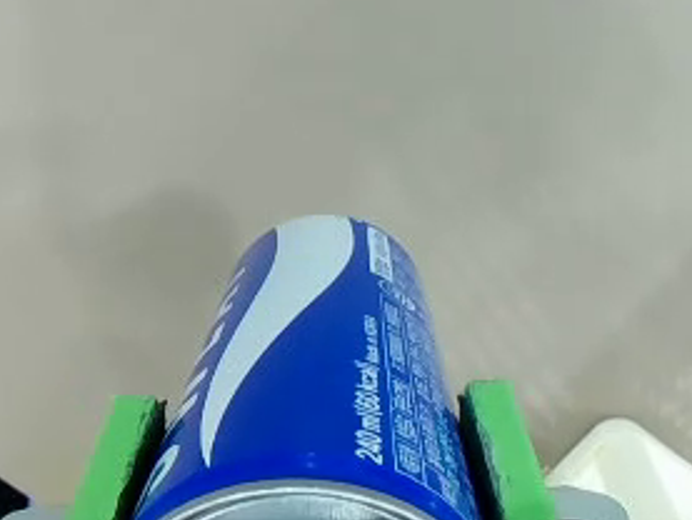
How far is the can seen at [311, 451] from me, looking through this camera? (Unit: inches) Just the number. 4.3
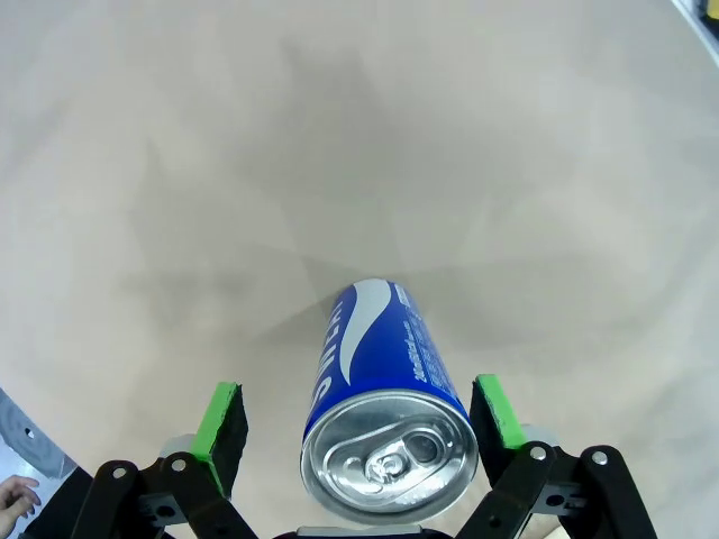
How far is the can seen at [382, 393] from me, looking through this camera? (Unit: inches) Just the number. 4.1
